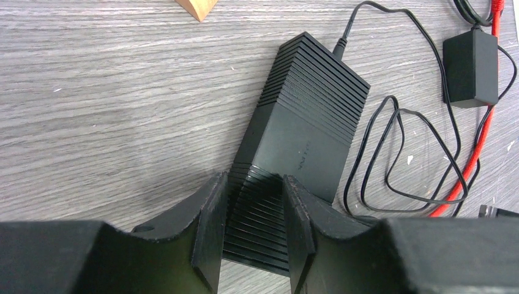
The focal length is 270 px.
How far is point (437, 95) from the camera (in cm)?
27.9
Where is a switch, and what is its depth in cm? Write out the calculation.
Position in the image: (300, 135)
Edge pixels: (249, 264), (332, 56)
Apparent size = √((332 − 249)² + (264 − 56)²) = 224 px
True size ≈ 13.4 cm
Distance from the camera = focal length × true size / apparent size = 270 × 13.4 / 224 = 16.2 cm
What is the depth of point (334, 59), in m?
0.167
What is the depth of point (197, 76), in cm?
15.5
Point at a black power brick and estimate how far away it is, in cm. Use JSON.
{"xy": [470, 68], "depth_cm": 26.0}
